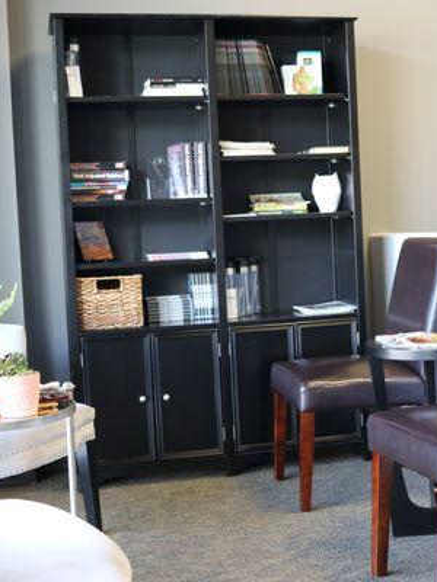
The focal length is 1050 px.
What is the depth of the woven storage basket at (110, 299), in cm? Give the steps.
Edges: (76, 302), (144, 302)
Real size ~ 28.4 cm
Apparent size = 144 - 76 = 68 px
Depth = focal length * real size / apparent size = 1050 * 28.4 / 68 = 438.5 cm
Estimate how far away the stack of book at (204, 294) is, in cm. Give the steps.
Edges: (201, 272), (205, 322)
Real size ~ 22.3 cm
Apparent size = sqrt((205 - 201)**2 + (322 - 272)**2) = 50 px
Depth = focal length * real size / apparent size = 1050 * 22.3 / 50 = 468.3 cm
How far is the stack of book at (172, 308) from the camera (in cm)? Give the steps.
Edges: (145, 309), (192, 309)
Real size ~ 20.5 cm
Apparent size = 192 - 145 = 47 px
Depth = focal length * real size / apparent size = 1050 * 20.5 / 47 = 458.0 cm
